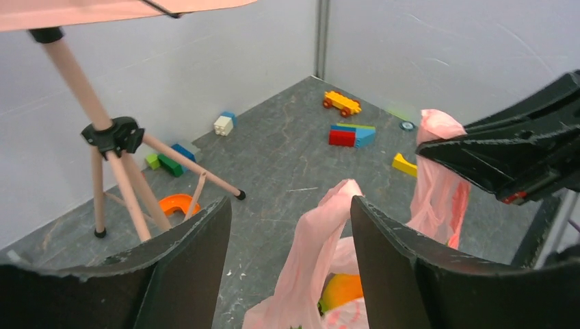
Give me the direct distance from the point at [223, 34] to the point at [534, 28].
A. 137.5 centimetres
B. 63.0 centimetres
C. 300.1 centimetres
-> B
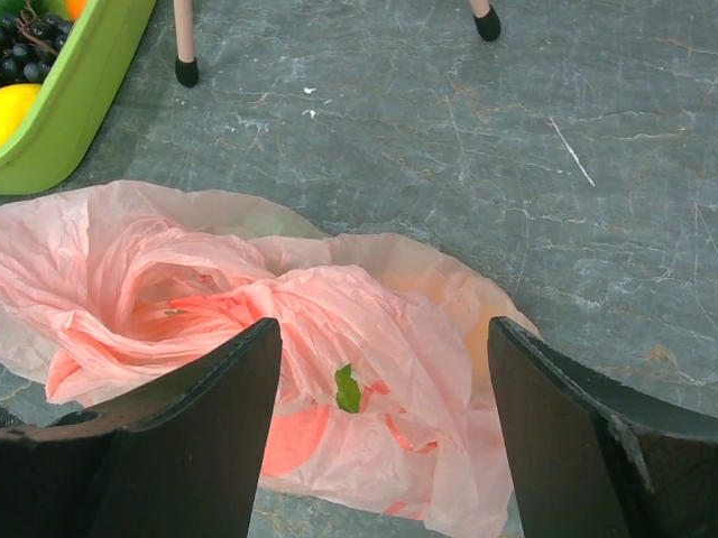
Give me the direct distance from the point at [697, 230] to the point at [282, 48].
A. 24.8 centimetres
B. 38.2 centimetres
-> B
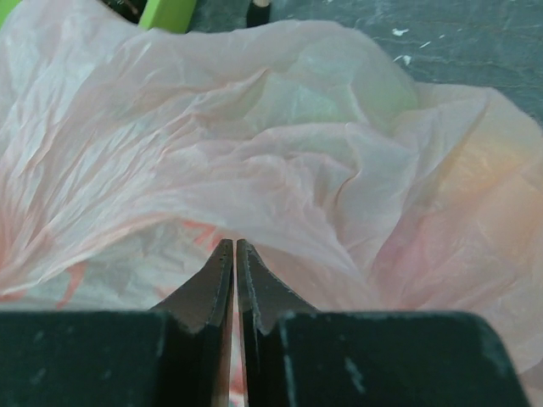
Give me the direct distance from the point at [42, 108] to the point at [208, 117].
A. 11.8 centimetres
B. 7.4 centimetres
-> B
